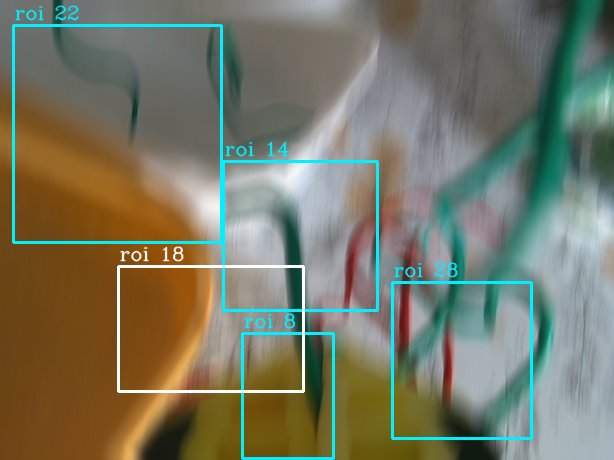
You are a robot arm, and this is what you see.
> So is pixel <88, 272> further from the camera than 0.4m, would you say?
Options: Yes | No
No
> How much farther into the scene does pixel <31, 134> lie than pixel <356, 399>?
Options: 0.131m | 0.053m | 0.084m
0.084m
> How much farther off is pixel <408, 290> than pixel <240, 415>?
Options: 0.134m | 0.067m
0.134m
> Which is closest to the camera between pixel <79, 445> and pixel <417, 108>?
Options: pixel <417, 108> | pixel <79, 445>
pixel <79, 445>
